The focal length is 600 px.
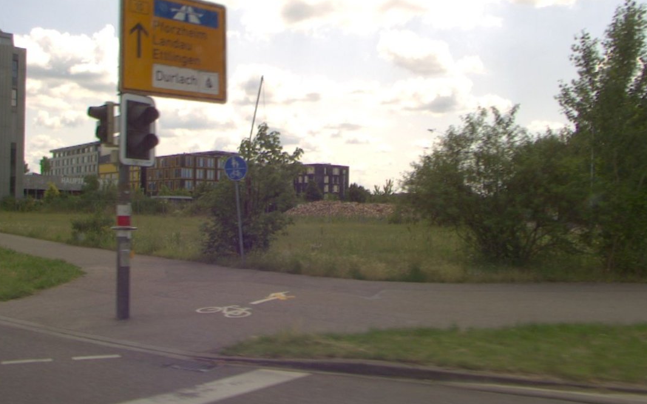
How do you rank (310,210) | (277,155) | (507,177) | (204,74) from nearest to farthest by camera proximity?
(204,74) → (507,177) → (277,155) → (310,210)

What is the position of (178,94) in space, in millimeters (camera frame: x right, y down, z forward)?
(-2176, -1536, 8745)

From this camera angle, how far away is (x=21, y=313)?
28.7 feet

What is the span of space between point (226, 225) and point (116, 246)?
18.4 feet

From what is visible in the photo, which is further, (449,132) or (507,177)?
(449,132)

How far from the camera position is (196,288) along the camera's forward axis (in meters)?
11.4

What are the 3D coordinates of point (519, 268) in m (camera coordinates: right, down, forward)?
(4.67, 1.53, 14.86)

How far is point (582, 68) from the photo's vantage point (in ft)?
51.5

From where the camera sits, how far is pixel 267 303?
10.1 meters

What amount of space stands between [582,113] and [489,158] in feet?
7.75

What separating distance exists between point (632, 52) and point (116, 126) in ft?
39.7

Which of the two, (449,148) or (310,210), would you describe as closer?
(449,148)

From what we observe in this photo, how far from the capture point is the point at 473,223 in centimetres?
1533

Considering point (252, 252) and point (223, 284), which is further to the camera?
point (252, 252)

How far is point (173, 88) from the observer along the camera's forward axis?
8.69 m

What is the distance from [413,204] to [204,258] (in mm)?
5689

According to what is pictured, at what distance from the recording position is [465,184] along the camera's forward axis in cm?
1413

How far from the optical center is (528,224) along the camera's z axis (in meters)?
14.5

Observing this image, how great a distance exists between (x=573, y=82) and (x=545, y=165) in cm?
298

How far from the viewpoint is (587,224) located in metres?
15.1

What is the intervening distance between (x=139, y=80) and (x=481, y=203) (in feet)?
30.2

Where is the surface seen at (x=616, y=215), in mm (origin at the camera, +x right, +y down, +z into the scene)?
(6706, 305, 14470)

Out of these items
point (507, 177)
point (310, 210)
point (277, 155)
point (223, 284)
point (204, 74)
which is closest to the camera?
point (204, 74)
